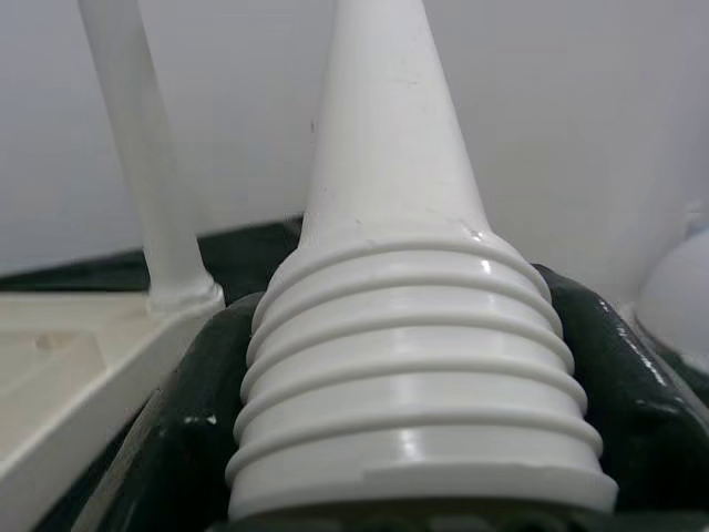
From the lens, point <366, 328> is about 5.5 cm away.
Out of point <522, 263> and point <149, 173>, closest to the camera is point <522, 263>.
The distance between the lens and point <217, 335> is 7.0 cm.
